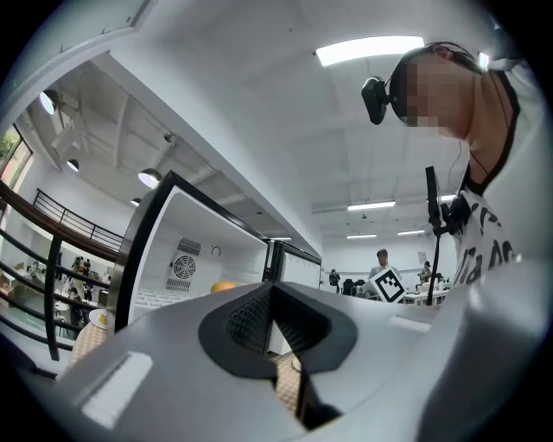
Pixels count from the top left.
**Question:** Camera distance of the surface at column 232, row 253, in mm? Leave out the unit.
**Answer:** 554

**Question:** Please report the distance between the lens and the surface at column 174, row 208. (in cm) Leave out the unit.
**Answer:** 26.5

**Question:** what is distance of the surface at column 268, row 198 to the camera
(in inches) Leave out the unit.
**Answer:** 84.4

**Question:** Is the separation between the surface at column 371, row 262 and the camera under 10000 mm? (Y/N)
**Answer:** Y

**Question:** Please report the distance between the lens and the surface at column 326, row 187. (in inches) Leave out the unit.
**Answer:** 151.7

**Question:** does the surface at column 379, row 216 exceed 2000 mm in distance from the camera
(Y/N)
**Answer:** Y

